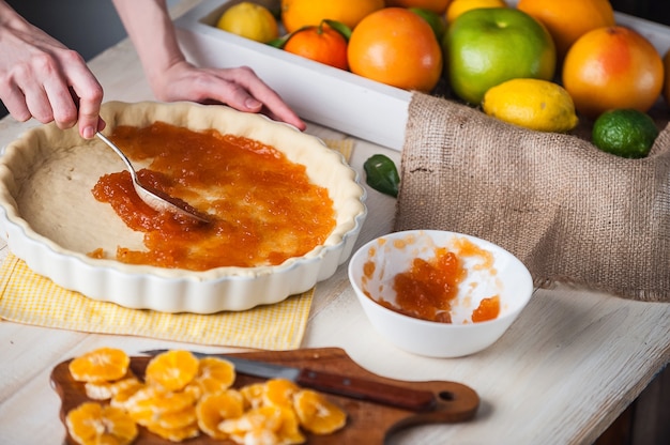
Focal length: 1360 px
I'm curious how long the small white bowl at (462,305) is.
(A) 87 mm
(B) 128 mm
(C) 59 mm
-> (B)
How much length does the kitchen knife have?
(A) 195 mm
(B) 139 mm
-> (A)
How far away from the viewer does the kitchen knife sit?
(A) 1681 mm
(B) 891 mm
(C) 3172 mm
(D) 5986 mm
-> (B)
